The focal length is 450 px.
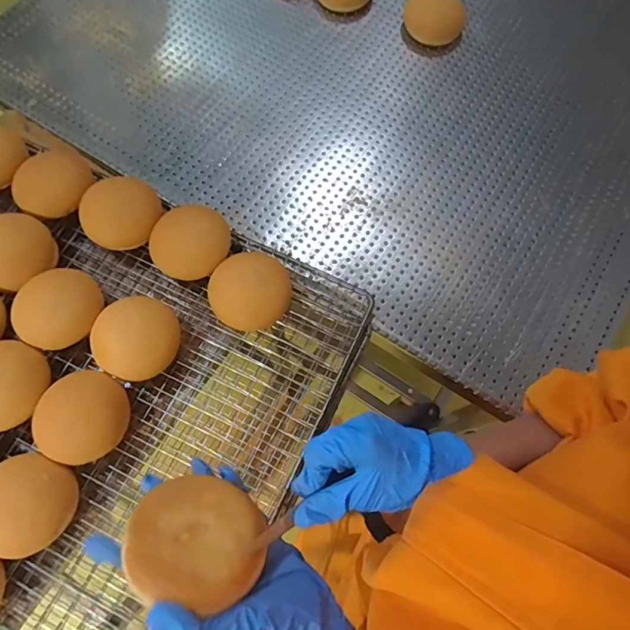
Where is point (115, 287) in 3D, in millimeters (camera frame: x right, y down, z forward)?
(-257, -36, 591)

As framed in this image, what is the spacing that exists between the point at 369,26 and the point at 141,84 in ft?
1.30

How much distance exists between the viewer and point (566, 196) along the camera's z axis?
2.166 feet

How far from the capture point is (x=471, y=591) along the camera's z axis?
0.708ft

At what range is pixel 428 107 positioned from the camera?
2.415 ft

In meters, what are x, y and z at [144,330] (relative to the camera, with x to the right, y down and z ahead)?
(-0.191, 0.018, 0.514)

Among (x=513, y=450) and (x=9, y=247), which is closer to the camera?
(x=513, y=450)

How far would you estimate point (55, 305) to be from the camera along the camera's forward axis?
0.54 m

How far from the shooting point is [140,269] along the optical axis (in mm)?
601

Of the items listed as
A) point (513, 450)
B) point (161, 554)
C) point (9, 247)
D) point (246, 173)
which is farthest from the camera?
point (246, 173)

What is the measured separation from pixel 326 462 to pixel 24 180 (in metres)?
0.53

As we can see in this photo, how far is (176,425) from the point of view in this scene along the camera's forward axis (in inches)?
20.83

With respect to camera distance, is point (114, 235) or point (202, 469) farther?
point (114, 235)

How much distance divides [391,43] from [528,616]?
83.7cm

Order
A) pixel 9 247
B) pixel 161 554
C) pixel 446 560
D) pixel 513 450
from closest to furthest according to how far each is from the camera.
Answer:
pixel 446 560, pixel 161 554, pixel 513 450, pixel 9 247

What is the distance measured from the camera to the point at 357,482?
32.6 centimetres

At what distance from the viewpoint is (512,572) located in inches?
8.04

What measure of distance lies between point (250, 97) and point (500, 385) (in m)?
0.58

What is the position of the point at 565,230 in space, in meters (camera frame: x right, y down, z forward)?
(0.351, -0.118, 0.632)

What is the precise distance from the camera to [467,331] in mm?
585

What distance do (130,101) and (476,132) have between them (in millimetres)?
544

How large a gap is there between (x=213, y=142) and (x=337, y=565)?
2.027 ft

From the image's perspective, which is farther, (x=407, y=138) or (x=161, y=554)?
(x=407, y=138)
